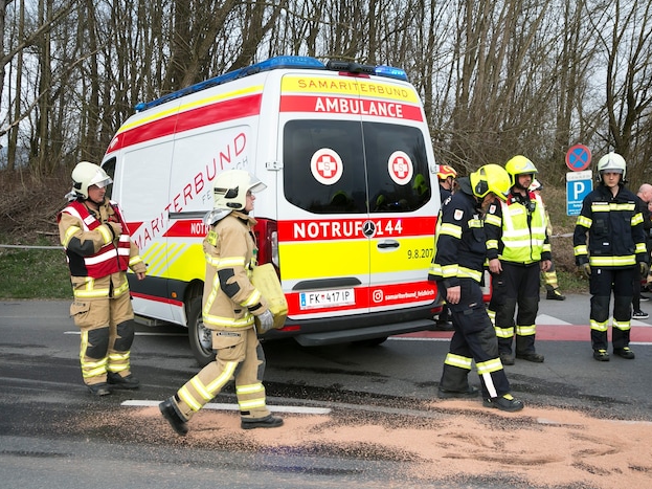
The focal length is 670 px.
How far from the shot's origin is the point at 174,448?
413 cm

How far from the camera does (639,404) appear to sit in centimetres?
497

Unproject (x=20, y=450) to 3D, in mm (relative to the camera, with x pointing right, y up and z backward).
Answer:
(-1870, -1262, -4124)

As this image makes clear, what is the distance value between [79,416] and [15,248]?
10922 mm

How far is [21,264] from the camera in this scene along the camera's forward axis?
535 inches

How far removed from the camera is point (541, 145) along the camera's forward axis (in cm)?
1967

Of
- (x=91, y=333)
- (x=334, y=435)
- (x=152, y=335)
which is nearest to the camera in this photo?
(x=334, y=435)

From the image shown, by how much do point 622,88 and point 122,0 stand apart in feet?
60.1

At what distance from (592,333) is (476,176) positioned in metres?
2.44

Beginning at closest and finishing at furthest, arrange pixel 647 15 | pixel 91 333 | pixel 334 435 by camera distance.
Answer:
pixel 334 435 → pixel 91 333 → pixel 647 15

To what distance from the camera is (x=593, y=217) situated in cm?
651

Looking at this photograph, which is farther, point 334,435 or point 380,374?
point 380,374

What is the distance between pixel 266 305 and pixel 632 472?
91.9 inches

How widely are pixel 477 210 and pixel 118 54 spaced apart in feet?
51.5

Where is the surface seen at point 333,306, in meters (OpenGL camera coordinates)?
(0.06, -0.49, -5.28)

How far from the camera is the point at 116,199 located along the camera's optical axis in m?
7.38

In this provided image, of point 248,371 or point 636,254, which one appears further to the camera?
point 636,254

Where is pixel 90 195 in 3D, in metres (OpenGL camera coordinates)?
(-1.86, 0.39, -5.32)

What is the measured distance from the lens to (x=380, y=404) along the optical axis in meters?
5.00

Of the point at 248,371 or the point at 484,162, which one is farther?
the point at 484,162

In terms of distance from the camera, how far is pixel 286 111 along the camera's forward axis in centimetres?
524

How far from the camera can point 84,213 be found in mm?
5292

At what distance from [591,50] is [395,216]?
2127cm
